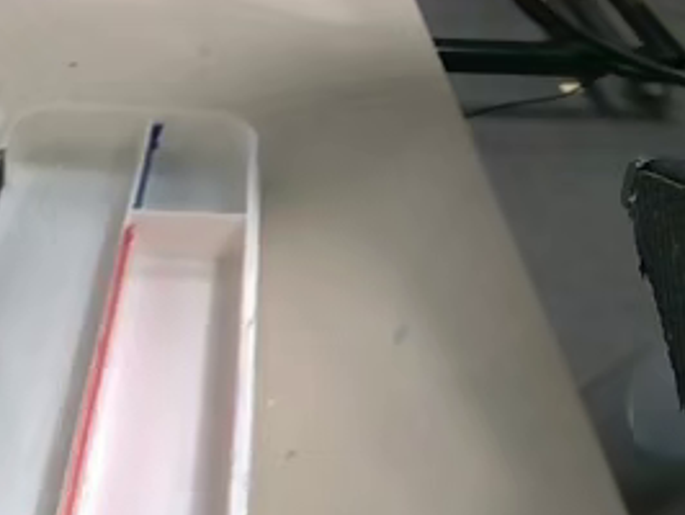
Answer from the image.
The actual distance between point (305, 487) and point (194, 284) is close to 71 millimetres.
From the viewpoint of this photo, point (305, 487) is 235 millimetres away.
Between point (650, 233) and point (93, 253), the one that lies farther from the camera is point (93, 253).
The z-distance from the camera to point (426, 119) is 370 millimetres.
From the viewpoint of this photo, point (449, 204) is 327 millimetres away.
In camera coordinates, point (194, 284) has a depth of 281 millimetres.
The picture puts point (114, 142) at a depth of 327 millimetres.
